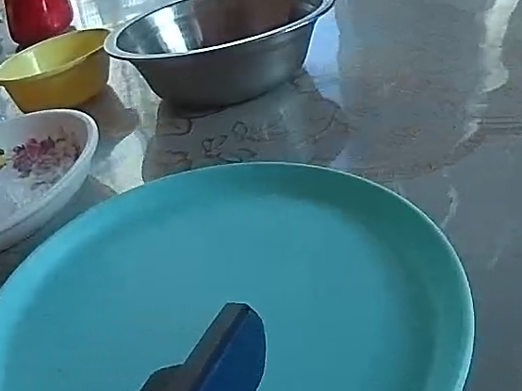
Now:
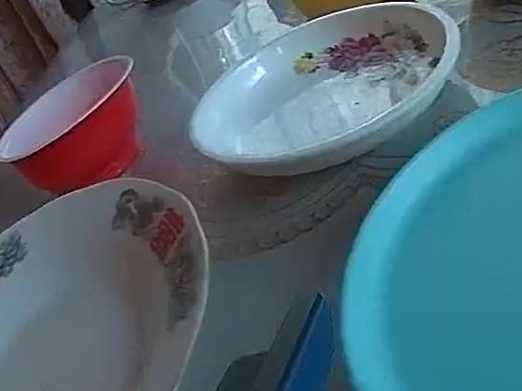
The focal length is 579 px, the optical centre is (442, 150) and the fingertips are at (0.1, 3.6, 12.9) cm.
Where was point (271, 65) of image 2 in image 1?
out of view
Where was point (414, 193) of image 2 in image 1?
[31, 280]
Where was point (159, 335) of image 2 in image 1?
out of view
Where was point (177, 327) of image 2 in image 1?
out of view
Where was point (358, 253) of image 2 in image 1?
out of view
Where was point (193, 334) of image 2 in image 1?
out of view
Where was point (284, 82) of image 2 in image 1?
out of view
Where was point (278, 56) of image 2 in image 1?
out of view
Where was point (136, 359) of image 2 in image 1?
out of view
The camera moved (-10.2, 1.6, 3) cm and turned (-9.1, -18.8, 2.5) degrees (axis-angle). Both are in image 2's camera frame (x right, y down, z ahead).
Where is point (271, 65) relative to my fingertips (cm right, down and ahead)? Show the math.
Match in image 1: out of view, so can't triangulate
Depth by eye ≈ 35.5 cm
Right of the camera ≈ -10.9 cm
Down from the camera ≈ -5.4 cm
Offset = (right, down, depth) − fingertips = (-10.9, -5.4, 35.5) − (0.1, 3.6, 12.9) = (-11.0, -9.0, 22.6) cm
Would closing now pinch that exact spot? no
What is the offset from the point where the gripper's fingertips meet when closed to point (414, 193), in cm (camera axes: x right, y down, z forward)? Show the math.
Match in image 1: (31, 280)
Lens distortion: too large to triangulate
Depth by eye ≈ 23.2 cm
Right of the camera = (x − centre x) × depth / focal length = (414 − 442) × 23.2 / 579 = -1.1 cm
Down from the camera = (y − centre y) × depth / focal length = (193 − 150) × 23.2 / 579 = 1.7 cm
Offset = (right, down, depth) − fingertips = (-1.1, 1.7, 23.2) − (0.1, 3.6, 12.9) = (-1.2, -1.9, 10.3) cm
Would closing now pinch that exact spot? no
